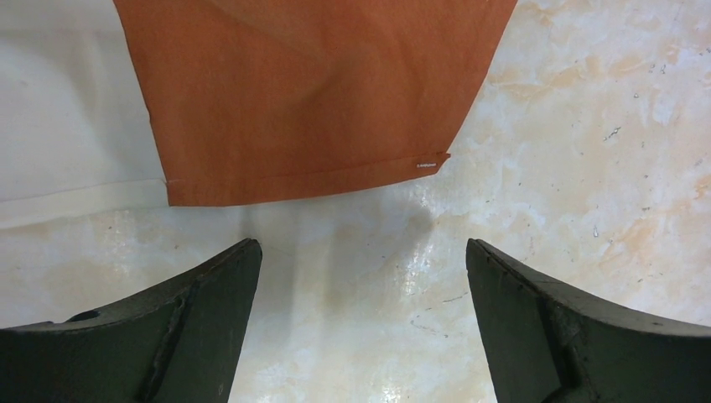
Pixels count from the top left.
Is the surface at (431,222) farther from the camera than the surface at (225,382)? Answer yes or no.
yes
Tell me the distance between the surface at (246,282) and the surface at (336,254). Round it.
4 cm
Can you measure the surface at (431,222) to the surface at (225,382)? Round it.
11 cm
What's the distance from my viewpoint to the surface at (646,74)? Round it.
18 cm
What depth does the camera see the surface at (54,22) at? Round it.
12 cm
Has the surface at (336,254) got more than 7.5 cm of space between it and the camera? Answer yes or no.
yes
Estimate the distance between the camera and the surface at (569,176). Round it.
18 cm
